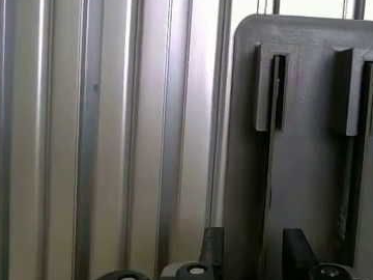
Q: Find the distance between the ram seen at x=270, y=180 and the camera. (Unit: centimetres)
A: 17.5
Q: Depth to the grey holder plate seen at x=305, y=47, please. (Unit: centimetres)
A: 17.7
Q: Find the depth of pixel x=166, y=126. (Unit: centimetres)
A: 19.5
Q: How far is pixel x=182, y=21 from me, looking through this camera, in centimetres?
A: 18.9
Q: How far is pixel x=321, y=199 to the grey holder plate seen at x=305, y=47, in centimetres?
A: 7.0
